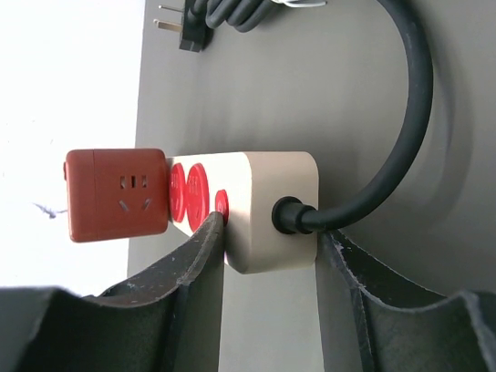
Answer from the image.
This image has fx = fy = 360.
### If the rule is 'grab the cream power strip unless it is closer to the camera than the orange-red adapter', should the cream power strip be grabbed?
no

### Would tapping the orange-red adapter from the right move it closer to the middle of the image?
no

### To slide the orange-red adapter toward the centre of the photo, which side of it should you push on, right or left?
left

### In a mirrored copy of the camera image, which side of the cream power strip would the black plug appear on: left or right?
right

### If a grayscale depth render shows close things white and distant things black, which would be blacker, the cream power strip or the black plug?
the black plug

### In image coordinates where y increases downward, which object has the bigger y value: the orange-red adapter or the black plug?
the orange-red adapter

